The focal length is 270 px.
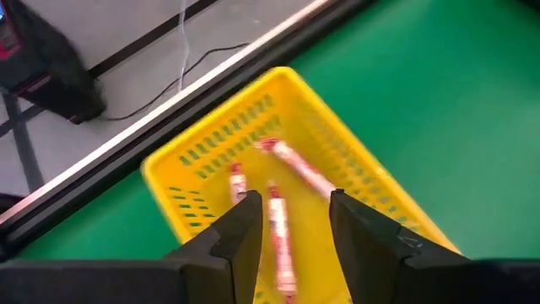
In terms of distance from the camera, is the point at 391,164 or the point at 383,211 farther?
the point at 391,164

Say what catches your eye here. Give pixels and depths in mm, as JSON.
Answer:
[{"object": "yellow bucket", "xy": [212, 143], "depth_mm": 187}]

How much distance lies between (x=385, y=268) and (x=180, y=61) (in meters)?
1.38

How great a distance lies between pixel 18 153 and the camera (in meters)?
1.25

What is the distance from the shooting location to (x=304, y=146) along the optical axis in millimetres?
211

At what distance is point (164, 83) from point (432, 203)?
1279 mm

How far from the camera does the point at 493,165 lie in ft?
0.64

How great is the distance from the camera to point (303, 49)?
0.790ft

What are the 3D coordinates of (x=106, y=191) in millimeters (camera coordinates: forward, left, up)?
(232, 142, -31)

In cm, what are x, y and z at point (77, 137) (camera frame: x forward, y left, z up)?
(123.4, 89.0, 8.0)

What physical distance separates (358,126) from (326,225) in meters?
0.08

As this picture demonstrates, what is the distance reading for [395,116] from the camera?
0.22m

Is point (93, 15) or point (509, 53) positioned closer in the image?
point (509, 53)

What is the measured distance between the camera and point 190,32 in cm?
132.9

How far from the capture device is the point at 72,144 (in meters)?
1.23

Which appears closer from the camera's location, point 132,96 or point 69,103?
point 69,103

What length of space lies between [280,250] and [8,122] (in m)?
1.72

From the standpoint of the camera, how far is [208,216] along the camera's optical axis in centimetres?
19.7
